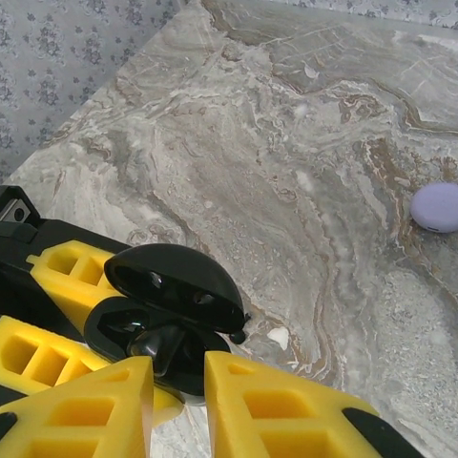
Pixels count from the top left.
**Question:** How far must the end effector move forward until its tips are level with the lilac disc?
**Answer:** approx. 0.241 m

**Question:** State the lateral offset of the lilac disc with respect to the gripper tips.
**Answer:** right by 0.244 m

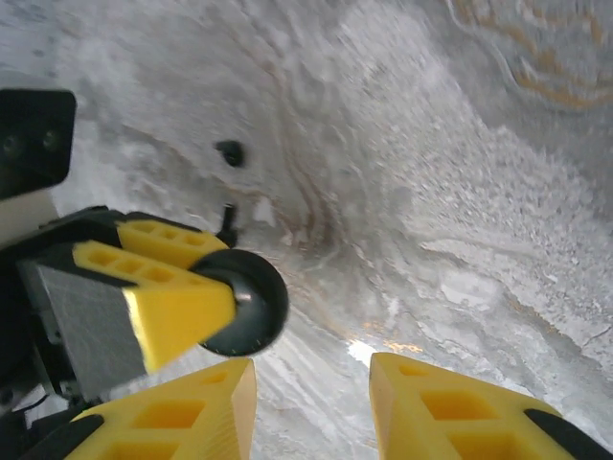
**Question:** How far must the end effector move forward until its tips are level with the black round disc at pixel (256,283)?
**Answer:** approx. 0.058 m

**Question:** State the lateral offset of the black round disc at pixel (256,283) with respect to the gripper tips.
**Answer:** left by 0.022 m

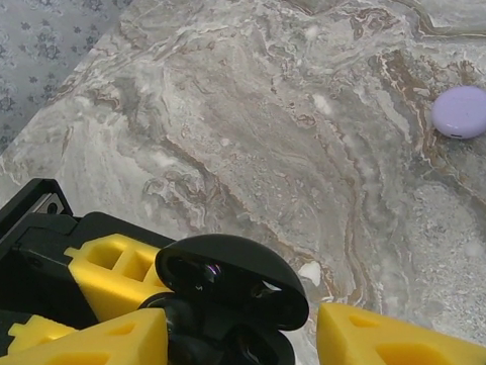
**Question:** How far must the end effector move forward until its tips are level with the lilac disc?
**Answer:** approx. 0.254 m

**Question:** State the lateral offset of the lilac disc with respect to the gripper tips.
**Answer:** right by 0.193 m

